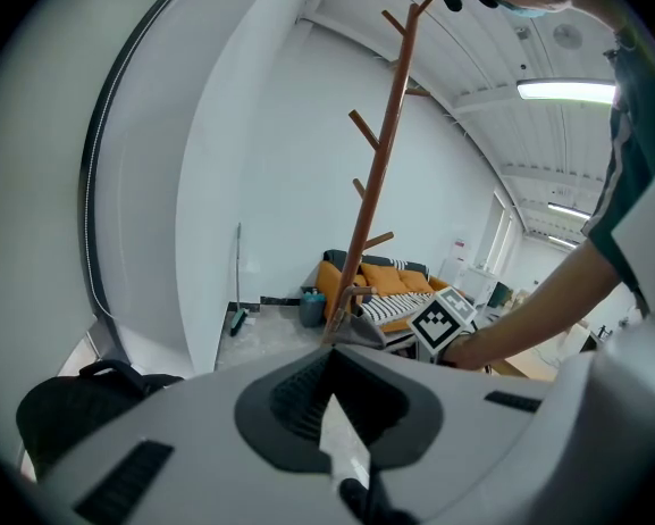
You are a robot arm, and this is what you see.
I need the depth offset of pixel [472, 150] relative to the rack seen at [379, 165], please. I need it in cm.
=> ~147 centimeters
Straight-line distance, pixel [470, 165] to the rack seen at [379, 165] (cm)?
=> ~279 centimeters
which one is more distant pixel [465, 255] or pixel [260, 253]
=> Pixel [465, 255]
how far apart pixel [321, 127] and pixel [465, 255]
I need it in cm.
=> ~245 centimeters
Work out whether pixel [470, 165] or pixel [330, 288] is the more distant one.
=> Pixel [470, 165]
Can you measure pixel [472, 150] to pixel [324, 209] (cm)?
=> ~251 centimeters
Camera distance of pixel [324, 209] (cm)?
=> ~141 centimeters
